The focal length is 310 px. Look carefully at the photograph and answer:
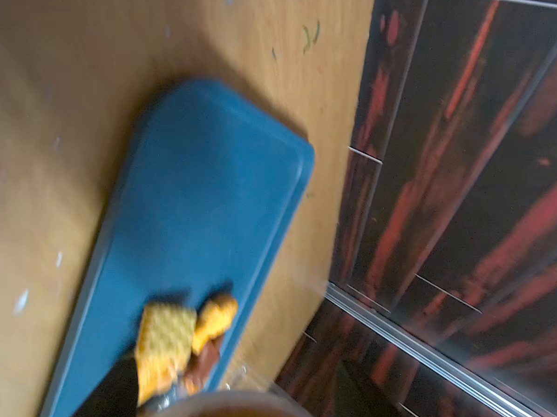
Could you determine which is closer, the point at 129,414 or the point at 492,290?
the point at 129,414

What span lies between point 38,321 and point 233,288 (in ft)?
0.639

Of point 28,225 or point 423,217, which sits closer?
point 28,225

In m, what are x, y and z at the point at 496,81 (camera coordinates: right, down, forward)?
(0.204, -0.115, 0.333)

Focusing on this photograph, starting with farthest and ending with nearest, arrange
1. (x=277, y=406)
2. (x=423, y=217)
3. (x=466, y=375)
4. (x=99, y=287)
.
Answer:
(x=466, y=375) → (x=423, y=217) → (x=99, y=287) → (x=277, y=406)

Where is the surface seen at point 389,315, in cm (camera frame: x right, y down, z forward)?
(26.8, 25.0, 84.7)

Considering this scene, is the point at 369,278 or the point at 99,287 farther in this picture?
the point at 369,278

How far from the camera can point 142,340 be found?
0.620 ft

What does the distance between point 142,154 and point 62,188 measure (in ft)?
0.119

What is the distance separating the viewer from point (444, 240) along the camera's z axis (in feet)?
1.738

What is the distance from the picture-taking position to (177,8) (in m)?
0.124

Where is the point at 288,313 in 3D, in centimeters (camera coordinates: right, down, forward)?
(1.3, 17.9, 59.0)

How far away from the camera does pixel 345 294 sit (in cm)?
89.8

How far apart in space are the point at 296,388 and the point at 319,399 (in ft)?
0.181

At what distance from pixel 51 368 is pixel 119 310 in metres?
0.041

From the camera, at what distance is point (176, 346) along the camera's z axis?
21.3 centimetres

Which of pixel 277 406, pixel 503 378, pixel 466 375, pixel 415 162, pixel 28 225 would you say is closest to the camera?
pixel 277 406

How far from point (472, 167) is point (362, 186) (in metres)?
0.162

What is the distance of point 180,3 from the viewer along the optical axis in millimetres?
125

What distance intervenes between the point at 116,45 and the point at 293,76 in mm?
150

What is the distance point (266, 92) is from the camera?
0.699 feet

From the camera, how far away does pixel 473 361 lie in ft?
2.485

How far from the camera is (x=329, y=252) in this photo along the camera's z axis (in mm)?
677
